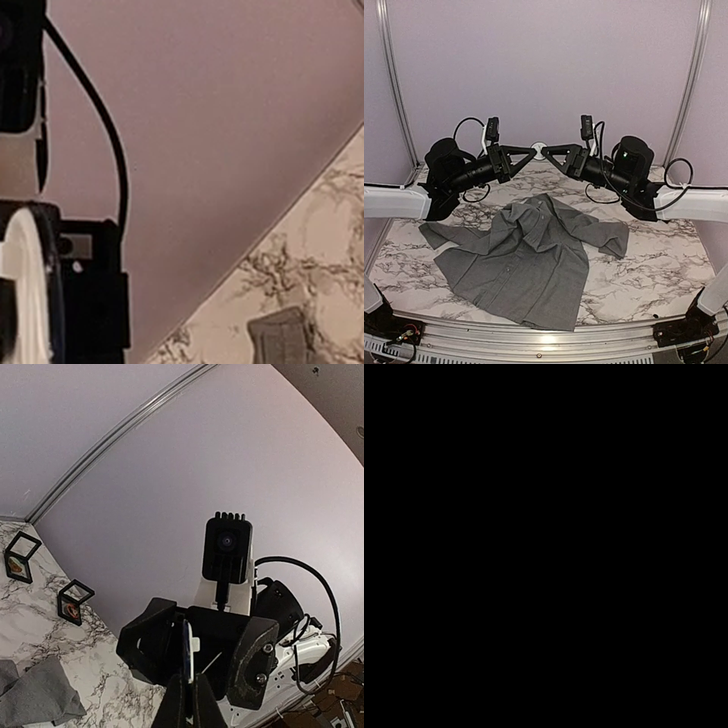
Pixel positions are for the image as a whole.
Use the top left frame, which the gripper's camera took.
| real distance the surface at (223, 189) to the surface at (149, 363) | 23.6 cm |
| real distance the surface at (108, 90) to the surface at (200, 363) | 32.6 cm |
| real distance the surface at (226, 56) to the surface at (88, 266) | 58.4 cm |
| the surface at (232, 182) z-depth | 78.8 cm |
| deeper of the surface at (108, 90) and the surface at (88, 266) | the surface at (108, 90) |
| camera range to the surface at (223, 189) | 78.5 cm |
| sensor-to-surface at (200, 363) distance | 63.7 cm |
